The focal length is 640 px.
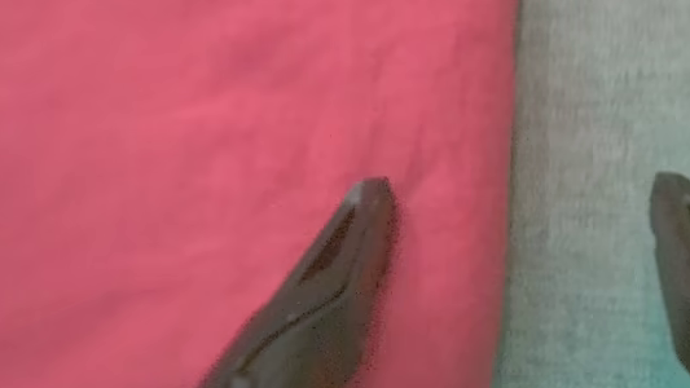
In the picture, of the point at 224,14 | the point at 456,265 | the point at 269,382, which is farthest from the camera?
the point at 224,14

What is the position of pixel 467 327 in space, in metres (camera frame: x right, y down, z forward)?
(0.019, 0.021, 0.100)

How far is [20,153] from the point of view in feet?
0.41

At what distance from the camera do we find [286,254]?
0.11 meters

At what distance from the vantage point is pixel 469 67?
11.1 cm

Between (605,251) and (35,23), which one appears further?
(35,23)

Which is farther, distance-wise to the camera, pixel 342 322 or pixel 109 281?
pixel 109 281

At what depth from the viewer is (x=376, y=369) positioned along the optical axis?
99mm

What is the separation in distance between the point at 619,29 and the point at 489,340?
72mm

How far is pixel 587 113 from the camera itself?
0.395 ft

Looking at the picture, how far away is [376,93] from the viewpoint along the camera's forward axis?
0.369ft

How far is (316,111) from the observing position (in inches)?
4.49

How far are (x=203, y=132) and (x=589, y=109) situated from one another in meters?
0.07

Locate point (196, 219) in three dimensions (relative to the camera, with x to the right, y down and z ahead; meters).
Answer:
(-0.023, 0.004, 0.112)

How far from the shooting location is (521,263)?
4.51 inches

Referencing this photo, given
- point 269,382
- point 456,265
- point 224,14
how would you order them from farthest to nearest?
1. point 224,14
2. point 456,265
3. point 269,382

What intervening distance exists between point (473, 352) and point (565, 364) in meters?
0.02

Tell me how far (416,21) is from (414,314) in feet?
0.17

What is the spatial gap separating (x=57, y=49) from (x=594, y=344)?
4.34 inches

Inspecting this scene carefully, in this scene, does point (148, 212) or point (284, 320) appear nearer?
point (284, 320)

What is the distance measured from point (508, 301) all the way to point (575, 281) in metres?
0.01

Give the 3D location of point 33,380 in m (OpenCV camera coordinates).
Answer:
(-0.045, 0.027, 0.109)

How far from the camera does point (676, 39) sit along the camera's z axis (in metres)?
0.12
